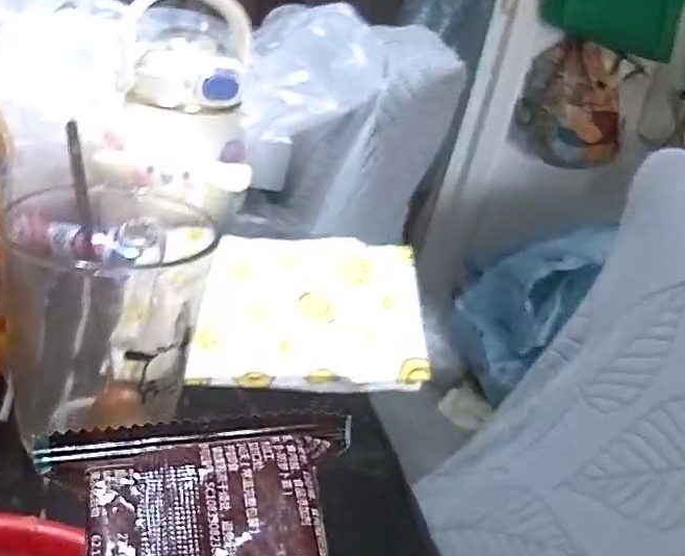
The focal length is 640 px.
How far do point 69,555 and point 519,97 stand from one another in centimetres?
190.5

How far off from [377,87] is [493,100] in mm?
1414

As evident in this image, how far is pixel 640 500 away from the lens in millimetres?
408

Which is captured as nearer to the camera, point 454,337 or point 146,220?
point 146,220

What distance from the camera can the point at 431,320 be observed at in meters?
1.808

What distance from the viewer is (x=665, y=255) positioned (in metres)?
0.468

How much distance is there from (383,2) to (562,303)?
184.6 cm

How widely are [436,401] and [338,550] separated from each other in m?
1.404

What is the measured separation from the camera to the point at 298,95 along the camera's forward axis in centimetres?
55.2

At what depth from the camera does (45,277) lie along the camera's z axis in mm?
201

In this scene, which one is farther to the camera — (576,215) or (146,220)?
(576,215)

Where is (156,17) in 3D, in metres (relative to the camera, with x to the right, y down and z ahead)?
(-0.114, -0.182, 0.398)

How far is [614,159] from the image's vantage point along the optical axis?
6.238 ft

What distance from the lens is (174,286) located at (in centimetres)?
21.7

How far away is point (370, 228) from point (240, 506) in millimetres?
445

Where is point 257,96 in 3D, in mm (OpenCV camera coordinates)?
(-69, -165, 559)

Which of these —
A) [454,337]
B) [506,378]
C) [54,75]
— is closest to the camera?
[54,75]

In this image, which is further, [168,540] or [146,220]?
[146,220]

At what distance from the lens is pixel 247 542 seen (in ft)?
0.346

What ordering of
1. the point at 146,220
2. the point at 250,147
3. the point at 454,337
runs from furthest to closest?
the point at 454,337 → the point at 250,147 → the point at 146,220

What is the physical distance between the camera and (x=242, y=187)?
0.406 metres

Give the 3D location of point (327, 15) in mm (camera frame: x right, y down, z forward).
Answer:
(-4, -254, 582)

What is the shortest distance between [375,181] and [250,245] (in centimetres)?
17.1
